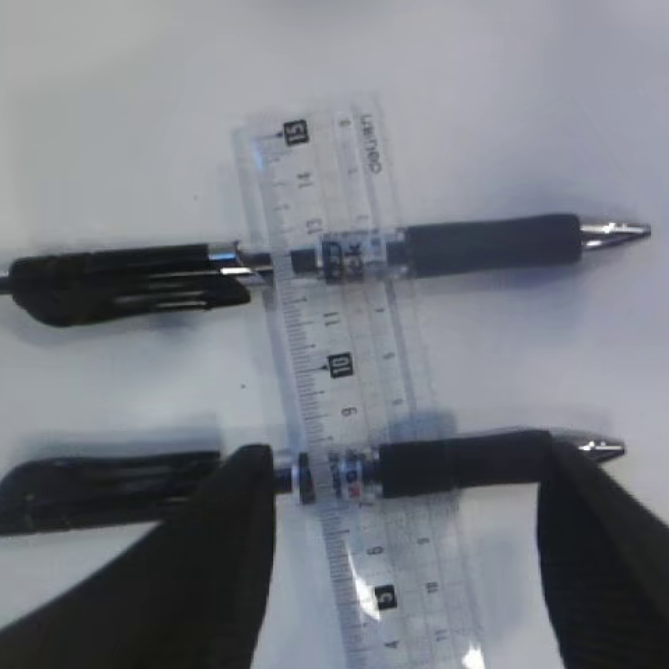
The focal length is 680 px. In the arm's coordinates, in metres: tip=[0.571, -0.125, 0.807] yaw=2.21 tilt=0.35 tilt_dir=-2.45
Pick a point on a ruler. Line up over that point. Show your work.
Ruler: pixel (315, 167)
Spot straight below the gripper: (409, 453)
Gap right in the picture ~ -0.020 m
Gap up in the picture ~ 0.061 m
Picture right, in the arm's axes = (cos(yaw), sin(yaw)) = (cos(2.21), sin(2.21)) = (-0.597, 0.803)
Picture up, in the arm's axes = (-sin(yaw), cos(yaw)) = (-0.803, -0.597)
Move = gap right * picture right + gap up * picture up = -0.020 * (-0.597, 0.803) + 0.061 * (-0.803, -0.597) = (-0.037, -0.052) m
Goal = tip + move = (0.571, -0.125) + (-0.037, -0.052) = (0.534, -0.177) m
Distance to move = sqrt((-0.037)**2 + (-0.052)**2) = 0.064 m
Lined up already (within 0.02 m)? 0.064 >= 0.02, so no
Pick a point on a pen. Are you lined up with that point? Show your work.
Pen: pixel (74, 289)
Spot straight below the gripper: (409, 453)
Gap right in the picture ~ -0.072 m
Gap up in the picture ~ 0.035 m
Picture right, in the arm's axes = (cos(yaw), sin(yaw)) = (cos(2.21), sin(2.21)) = (-0.597, 0.803)
Picture up, in the arm's axes = (-sin(yaw), cos(yaw)) = (-0.803, -0.597)
Move = gap right * picture right + gap up * picture up = -0.072 * (-0.597, 0.803) + 0.035 * (-0.803, -0.597) = (0.015, -0.079) m
Goal = tip + move = (0.571, -0.125) + (0.015, -0.079) = (0.586, -0.204) m
Distance to move = sqrt(0.015**2 + (-0.079)**2) = 0.080 m
Lined up (within 0.02 m)? 0.080 >= 0.02, so no
